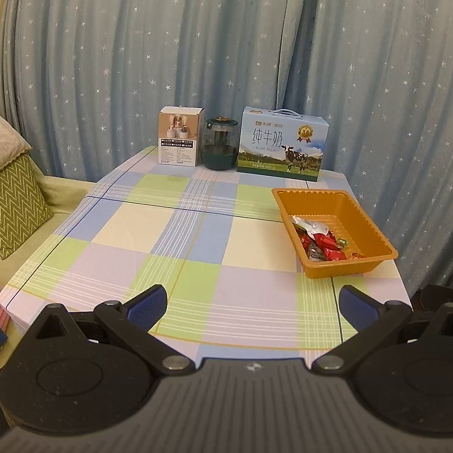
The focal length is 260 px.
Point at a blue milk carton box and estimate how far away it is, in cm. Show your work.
Location: (280, 142)
Edges: (240, 137), (323, 148)
Size in pixels = √((323 - 240)² + (148 - 137)²) = 84 px
Actual size ≈ 27.3 cm
Depth = focal length · actual size / size in pixels = 260 · 27.3 / 84 = 84.5 cm
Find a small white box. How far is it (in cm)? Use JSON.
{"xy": [178, 123], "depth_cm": 78.8}
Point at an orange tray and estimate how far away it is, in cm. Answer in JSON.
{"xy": [335, 209], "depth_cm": 69.7}
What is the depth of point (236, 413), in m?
0.04
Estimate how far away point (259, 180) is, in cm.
83.6
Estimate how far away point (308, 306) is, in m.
0.44
